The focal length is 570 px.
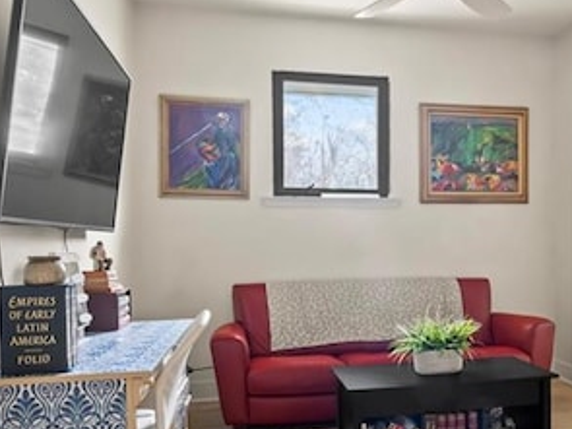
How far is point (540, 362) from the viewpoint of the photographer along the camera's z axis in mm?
3458

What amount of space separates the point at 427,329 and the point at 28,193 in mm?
1761

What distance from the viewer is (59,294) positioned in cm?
175

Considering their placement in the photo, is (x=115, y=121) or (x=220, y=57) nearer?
(x=115, y=121)

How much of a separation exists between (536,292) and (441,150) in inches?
54.7

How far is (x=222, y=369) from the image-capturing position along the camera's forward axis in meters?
3.39

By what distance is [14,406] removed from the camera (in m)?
1.72

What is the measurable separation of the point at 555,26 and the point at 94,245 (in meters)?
3.65

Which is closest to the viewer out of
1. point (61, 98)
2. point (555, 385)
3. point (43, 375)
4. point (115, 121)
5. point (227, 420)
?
point (43, 375)

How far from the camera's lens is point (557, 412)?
3477mm

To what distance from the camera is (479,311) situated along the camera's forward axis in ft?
13.0

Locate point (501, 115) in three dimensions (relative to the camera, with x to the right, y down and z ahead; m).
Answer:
(1.73, -0.79, 4.44)

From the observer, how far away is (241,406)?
3363mm

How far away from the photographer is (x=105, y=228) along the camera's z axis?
2810mm

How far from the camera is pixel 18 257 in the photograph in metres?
2.15

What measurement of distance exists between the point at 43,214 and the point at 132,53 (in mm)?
2412

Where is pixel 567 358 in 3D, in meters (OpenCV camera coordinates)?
(2.25, 1.15, 4.26)

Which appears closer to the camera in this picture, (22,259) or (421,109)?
(22,259)

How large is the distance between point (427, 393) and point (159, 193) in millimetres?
2475

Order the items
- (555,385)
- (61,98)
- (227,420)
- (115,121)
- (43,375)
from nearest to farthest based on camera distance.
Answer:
(43,375), (61,98), (115,121), (227,420), (555,385)

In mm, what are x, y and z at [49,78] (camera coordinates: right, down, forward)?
(-723, -419, 1970)

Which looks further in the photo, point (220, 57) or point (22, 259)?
point (220, 57)

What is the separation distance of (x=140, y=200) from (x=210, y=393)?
56.6 inches
